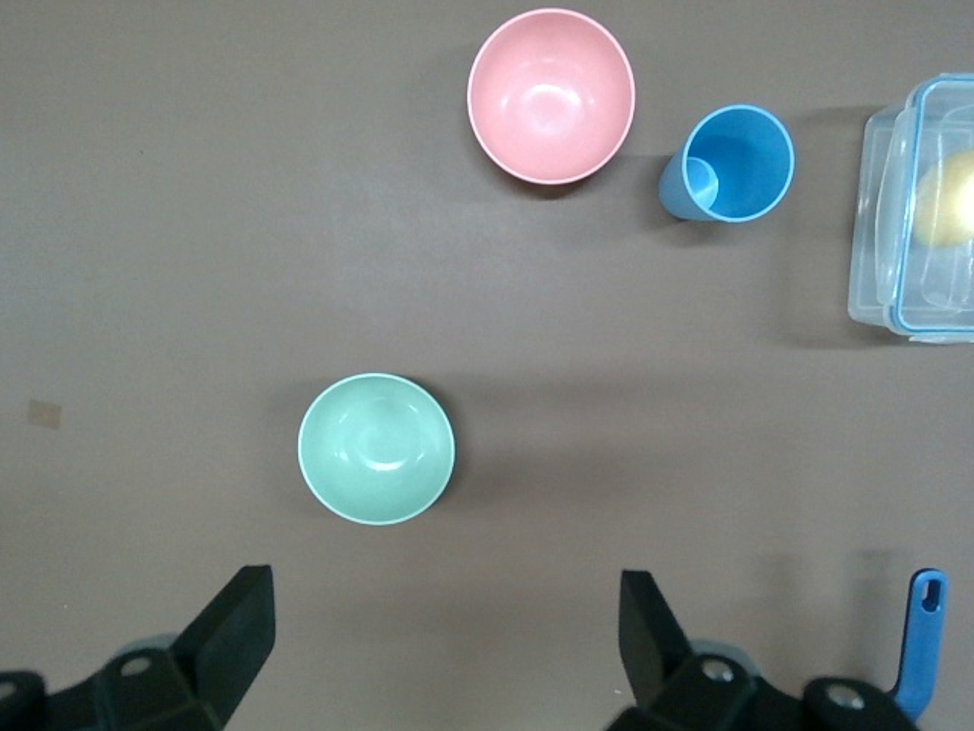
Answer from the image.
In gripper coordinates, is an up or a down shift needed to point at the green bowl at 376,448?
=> It's down.
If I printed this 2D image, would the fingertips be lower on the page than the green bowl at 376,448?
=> Yes.
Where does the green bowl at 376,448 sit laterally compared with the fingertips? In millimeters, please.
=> Looks like 93 millimeters to the left.
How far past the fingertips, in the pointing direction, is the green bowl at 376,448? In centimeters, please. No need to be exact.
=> I'd say 39 centimeters.
